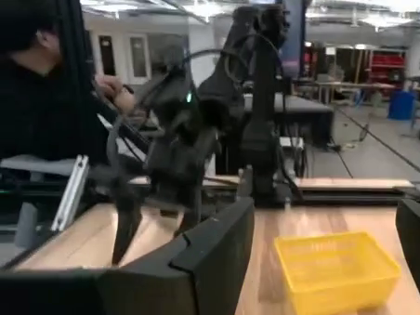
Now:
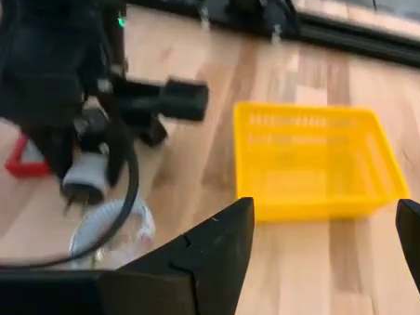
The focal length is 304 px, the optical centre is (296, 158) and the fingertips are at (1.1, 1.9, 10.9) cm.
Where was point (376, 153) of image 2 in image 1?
[375, 255]
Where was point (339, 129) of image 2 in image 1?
[346, 248]
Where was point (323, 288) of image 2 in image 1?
out of view
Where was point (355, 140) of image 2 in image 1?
[359, 254]
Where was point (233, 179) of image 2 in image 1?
[281, 292]
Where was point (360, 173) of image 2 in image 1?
[368, 272]
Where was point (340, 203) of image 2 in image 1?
[358, 285]
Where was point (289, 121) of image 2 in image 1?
[311, 247]
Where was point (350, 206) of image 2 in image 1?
[368, 292]
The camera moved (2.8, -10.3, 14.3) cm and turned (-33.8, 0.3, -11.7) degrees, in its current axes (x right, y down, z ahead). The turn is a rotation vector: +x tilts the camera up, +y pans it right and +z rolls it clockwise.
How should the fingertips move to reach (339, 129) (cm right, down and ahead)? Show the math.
Match in image 1: (346, 248)
Lens distortion: small
Corrected for the turn = (346, 248) rotated by (33.8, -0.3, 11.7) degrees = (344, 73)
Shift in y = 73 - 129 = -56 px
Pixels from centre = 73 - 158 = -85 px
Depth = (focal length × move down - pixels from centre × move ahead) / shift = (304 × (-10.3) - (-85) × 14.3) / (-56) = (-3131.2 - (-1215.5)) / (-56) = -1915.7 / (-56) = 34.2 cm
Right of the camera = (x - centre x) × depth / focal length = (339 - 296) × 34.2 / 304 = 4.8 cm
Down from the camera = (y - centre y) × depth / focal length = (129 - 158) × 34.2 / 304 = -3.3 cm
From the fingertips = (right, down, depth) - fingertips = (4.8, -3.3, 34.2) - (1.1, 1.9, 10.9) = (3.7, -5.2, 23.3) cm
Between the fingers? no
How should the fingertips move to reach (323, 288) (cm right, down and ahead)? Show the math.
Match in image 1: out of view, so can't triangulate
Depth ≈ 26.3 cm
Right of the camera = (x - centre x) × depth / focal length = (323 - 296) × 26.3 / 304 = 2.3 cm
Down from the camera = (y - centre y) × depth / focal length = (288 - 158) × 26.3 / 304 = 11.2 cm
From the fingertips = (right, down, depth) - fingertips = (2.3, 11.2, 26.3) - (1.1, 1.9, 10.9) = (1.2, 9.3, 15.4) cm
Between the fingers? no
